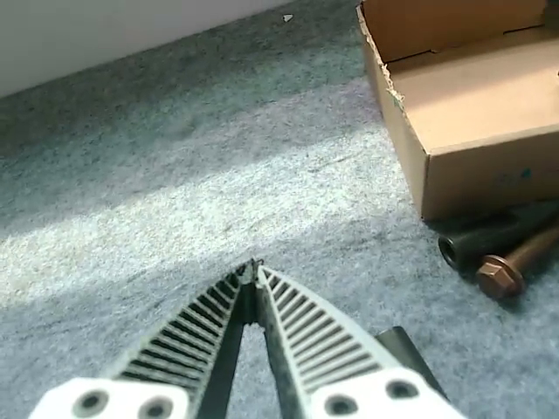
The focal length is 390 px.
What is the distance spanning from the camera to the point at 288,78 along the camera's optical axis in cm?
32.6

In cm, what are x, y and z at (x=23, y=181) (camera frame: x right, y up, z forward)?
(-21.3, 2.4, 32.7)

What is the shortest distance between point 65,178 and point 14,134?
11.3 cm

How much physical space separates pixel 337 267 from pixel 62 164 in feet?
0.826

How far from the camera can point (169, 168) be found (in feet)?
0.961

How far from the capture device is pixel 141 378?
0.082 m

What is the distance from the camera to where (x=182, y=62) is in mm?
383

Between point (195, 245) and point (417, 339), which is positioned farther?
point (195, 245)

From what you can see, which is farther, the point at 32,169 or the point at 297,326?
the point at 32,169

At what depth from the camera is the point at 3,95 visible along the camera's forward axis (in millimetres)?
431

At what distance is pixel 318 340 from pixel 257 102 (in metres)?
0.253

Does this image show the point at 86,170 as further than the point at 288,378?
Yes

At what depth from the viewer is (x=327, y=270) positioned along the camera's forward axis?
211mm

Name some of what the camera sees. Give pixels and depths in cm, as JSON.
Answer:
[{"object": "copper-coloured bolt", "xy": [511, 266], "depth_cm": 17.3}]

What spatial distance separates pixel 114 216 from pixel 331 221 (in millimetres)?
153

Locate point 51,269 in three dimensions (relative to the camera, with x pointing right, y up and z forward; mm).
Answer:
(-150, -39, 260)

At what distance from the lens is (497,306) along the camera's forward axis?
0.590ft

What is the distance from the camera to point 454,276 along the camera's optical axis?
0.193 metres
